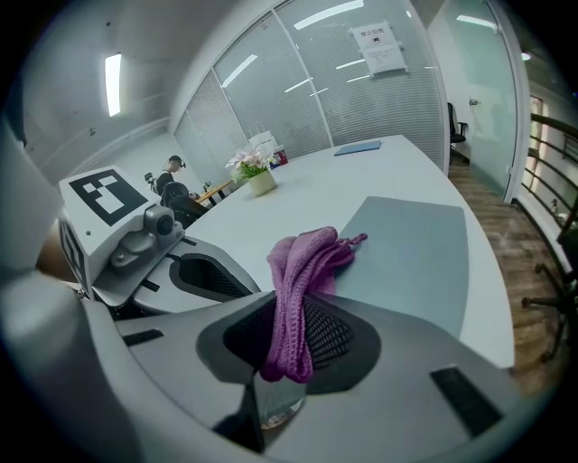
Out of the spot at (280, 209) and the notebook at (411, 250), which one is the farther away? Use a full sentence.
Of the pair the spot at (280, 209) and the notebook at (411, 250), the one farther out is the spot at (280, 209).
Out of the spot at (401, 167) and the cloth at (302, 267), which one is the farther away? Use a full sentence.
Of the pair the spot at (401, 167) and the cloth at (302, 267), the one farther out is the spot at (401, 167).
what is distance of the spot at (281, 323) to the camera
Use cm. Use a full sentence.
The distance from the camera to the spot at (281, 323) is 9.4 cm.
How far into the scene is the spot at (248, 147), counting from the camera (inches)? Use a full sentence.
The spot at (248, 147) appears at a camera distance of 17.7 in.
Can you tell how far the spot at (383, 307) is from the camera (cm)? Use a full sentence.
The estimated depth of the spot at (383, 307) from the camera is 9.3 cm.
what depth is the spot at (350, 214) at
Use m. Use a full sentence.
The spot at (350, 214) is at a depth of 0.221 m.
